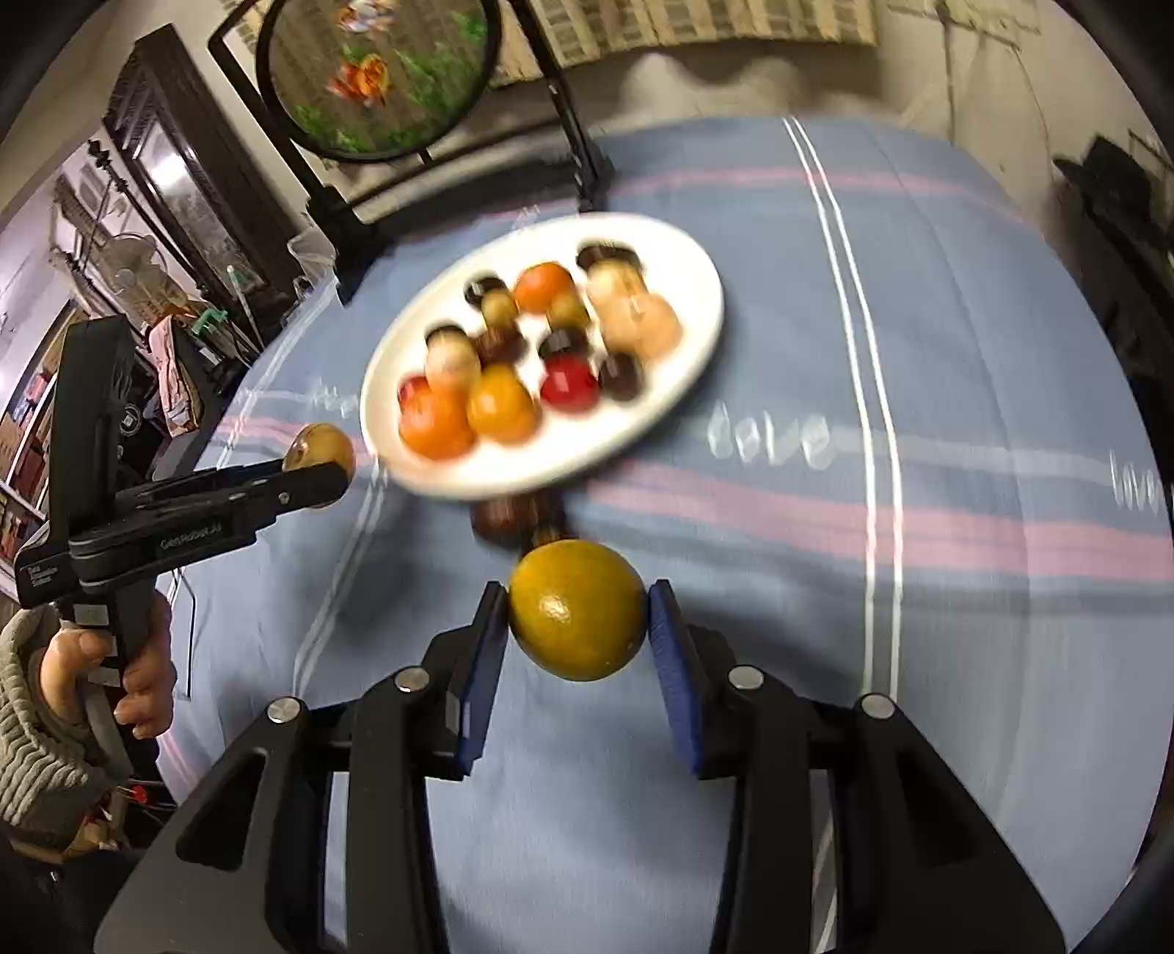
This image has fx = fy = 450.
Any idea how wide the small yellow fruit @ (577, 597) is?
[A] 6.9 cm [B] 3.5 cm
B
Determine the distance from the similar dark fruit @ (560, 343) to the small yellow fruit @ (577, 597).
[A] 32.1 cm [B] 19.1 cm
B
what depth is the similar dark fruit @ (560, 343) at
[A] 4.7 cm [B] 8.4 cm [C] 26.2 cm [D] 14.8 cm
C
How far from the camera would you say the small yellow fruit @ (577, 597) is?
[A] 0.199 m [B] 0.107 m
B
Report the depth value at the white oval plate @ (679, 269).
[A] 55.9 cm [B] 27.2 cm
B
